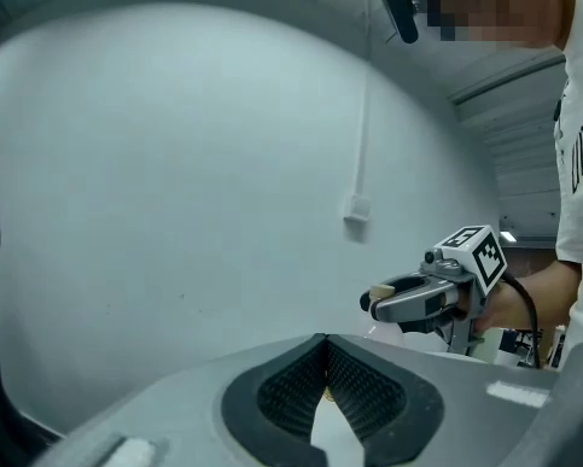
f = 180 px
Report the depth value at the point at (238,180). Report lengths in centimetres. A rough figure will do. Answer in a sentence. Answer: Along the camera's viewing axis, the point at (238,180) is 56 centimeters out.
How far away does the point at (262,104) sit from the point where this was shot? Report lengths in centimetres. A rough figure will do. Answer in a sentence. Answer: The camera is separated from the point at (262,104) by 60 centimeters.
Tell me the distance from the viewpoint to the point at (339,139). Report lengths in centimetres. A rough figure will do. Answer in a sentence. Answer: Looking through the camera, the point at (339,139) is about 67 centimeters away.
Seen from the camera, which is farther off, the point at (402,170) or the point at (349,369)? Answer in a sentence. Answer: Ranking the point at (402,170) and the point at (349,369) by depth, the farther comes out as the point at (402,170).
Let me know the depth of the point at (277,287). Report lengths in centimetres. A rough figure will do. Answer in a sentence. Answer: The distance between the lens and the point at (277,287) is 57 centimeters.
